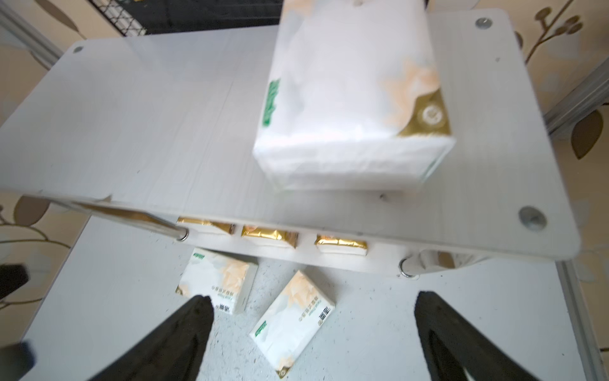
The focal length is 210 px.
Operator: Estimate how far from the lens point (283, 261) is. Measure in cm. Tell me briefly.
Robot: I'd estimate 47.4 cm.
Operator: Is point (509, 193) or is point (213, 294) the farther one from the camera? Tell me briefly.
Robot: Point (213, 294), it's more distant.
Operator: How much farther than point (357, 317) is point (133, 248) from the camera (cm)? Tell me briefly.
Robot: Roughly 13.5 cm farther from the camera.
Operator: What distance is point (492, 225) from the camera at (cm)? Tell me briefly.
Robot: It's about 12.6 cm away.
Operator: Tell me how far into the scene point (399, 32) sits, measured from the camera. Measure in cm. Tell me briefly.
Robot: Approximately 10.8 cm.
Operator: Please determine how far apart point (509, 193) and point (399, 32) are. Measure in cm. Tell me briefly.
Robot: Estimated: 11.1 cm.
